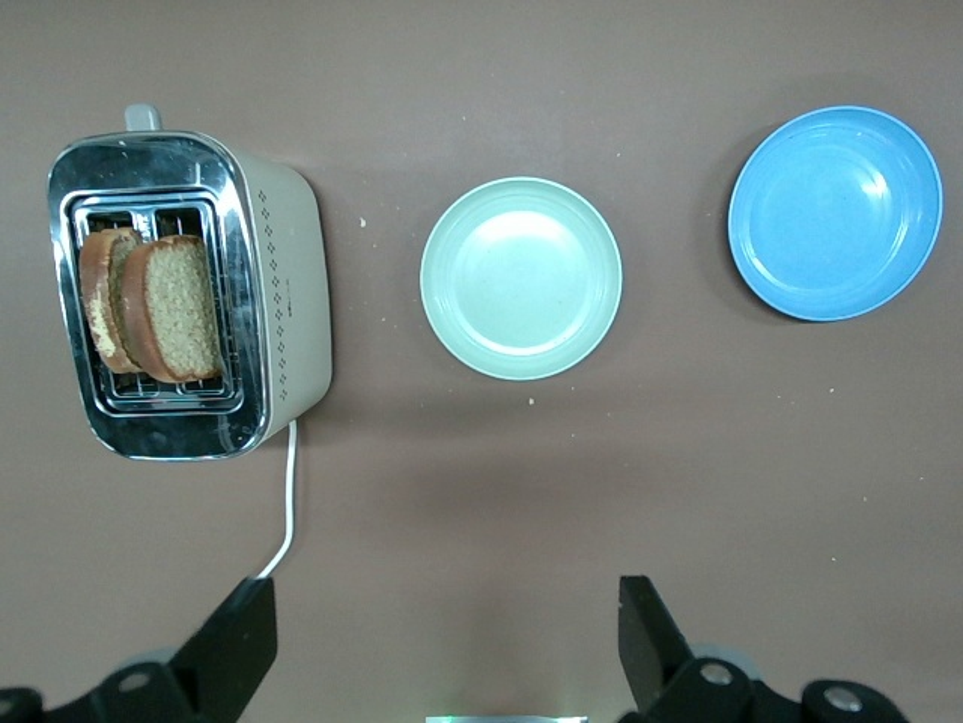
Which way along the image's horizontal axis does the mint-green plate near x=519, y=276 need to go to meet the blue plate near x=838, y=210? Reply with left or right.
right
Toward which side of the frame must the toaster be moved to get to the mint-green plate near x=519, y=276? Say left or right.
right
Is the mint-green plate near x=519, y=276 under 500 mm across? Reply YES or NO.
YES
